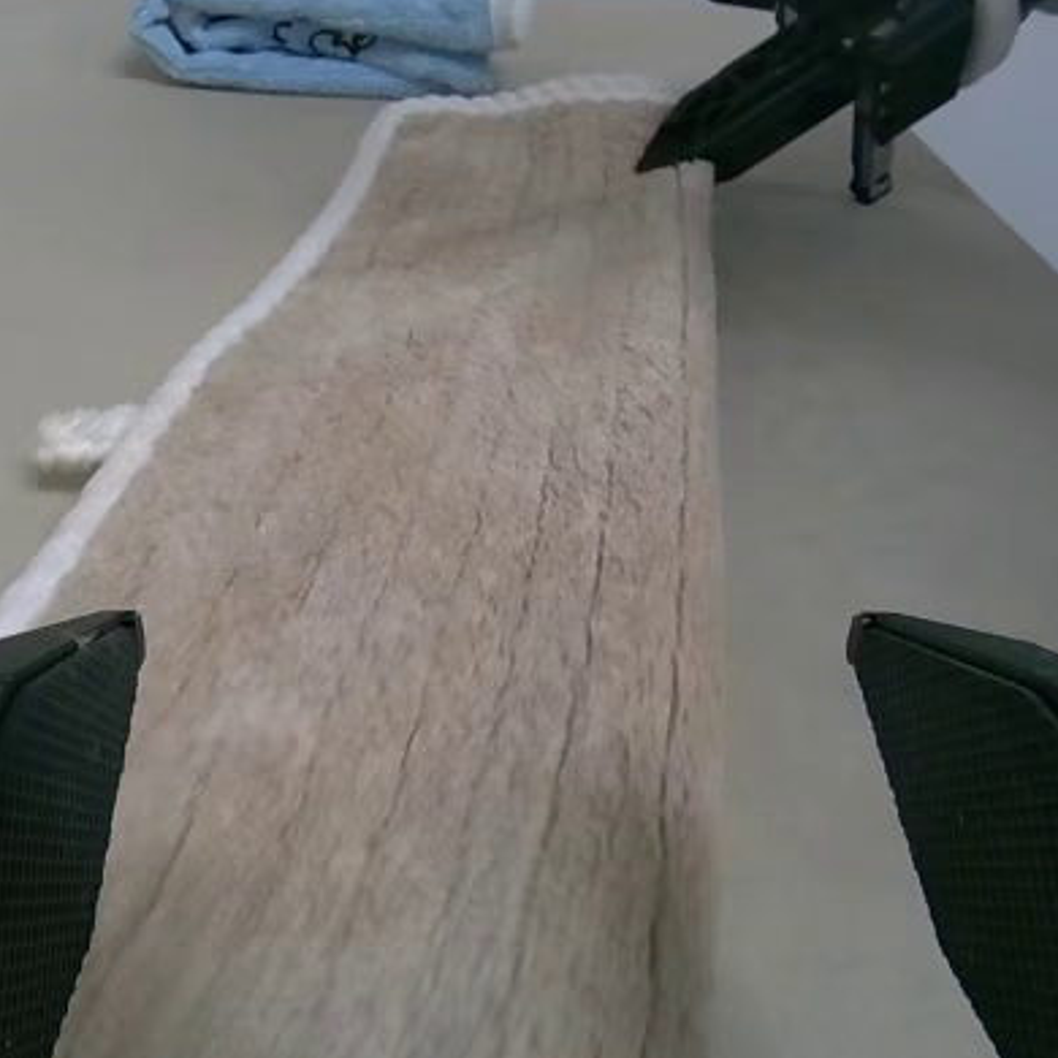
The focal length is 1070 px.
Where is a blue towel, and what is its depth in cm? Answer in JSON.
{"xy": [297, 6], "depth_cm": 43.0}
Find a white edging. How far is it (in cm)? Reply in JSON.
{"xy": [25, 598], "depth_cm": 17.3}
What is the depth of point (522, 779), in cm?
14.0
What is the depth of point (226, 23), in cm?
44.1
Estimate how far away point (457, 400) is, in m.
0.228
